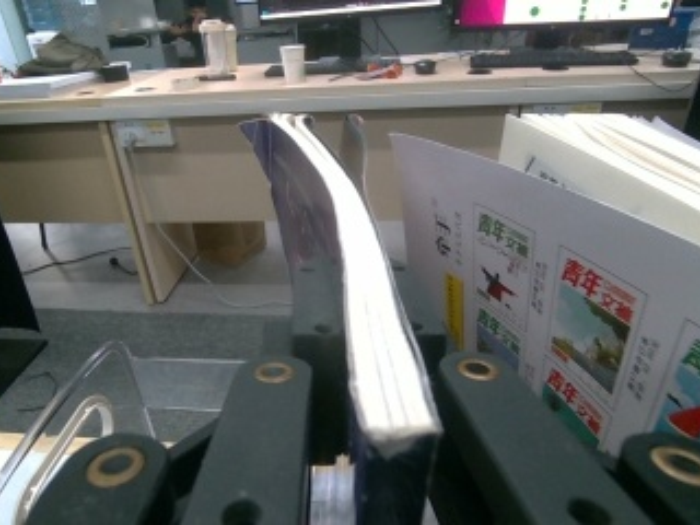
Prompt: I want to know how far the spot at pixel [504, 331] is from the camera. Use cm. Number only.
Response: 15.6

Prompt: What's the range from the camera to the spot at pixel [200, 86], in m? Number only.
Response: 1.385

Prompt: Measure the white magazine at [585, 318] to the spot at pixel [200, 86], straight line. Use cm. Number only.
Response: 146.5

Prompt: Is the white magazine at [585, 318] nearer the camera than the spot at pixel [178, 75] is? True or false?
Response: true

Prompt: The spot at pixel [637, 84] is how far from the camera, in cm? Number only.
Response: 125.1

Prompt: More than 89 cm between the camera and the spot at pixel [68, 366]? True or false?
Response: true

